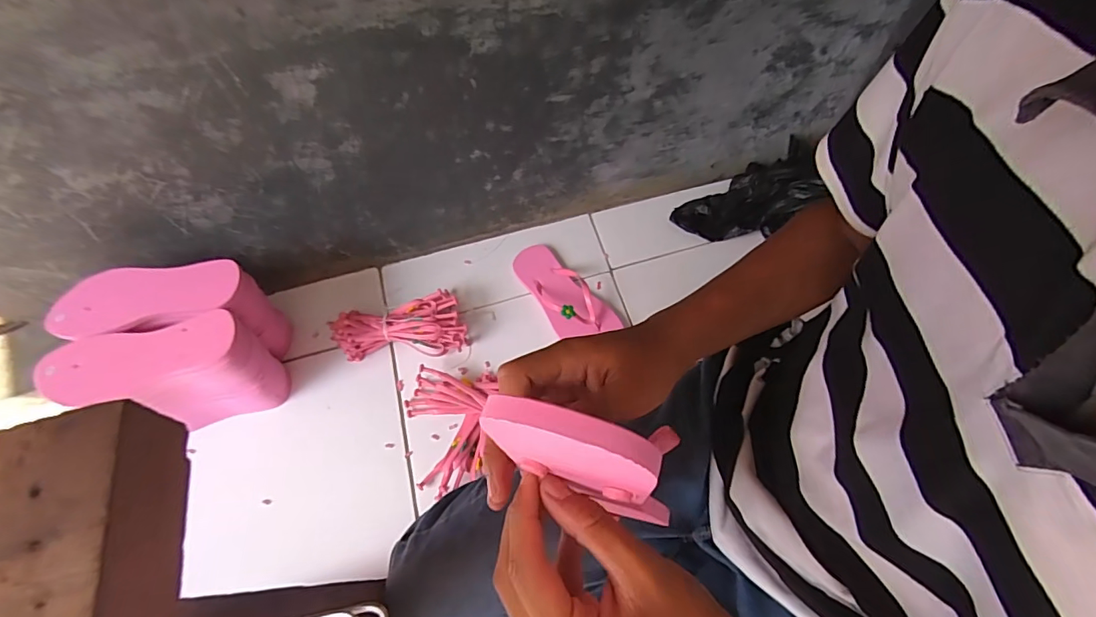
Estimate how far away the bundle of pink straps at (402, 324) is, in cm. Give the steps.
Endpoints: (338, 346), (460, 316)
Real size: about 20.9 cm
Apparent size = sqrt((460 - 338)^2 + (346 - 316)^2) = 126 px
Focal length: about 480 px
Distance = focal length * real size / apparent size = 480 * 20.9 / 126 = 79.6 cm
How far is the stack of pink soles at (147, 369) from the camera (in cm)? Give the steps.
Endpoints: (41, 394), (266, 347)
Real size: about 33.7 cm
Apparent size = sqrt((266 - 41)^2 + (394 - 347)^2) = 230 px
Distance = focal length * real size / apparent size = 480 * 33.7 / 230 = 70.3 cm
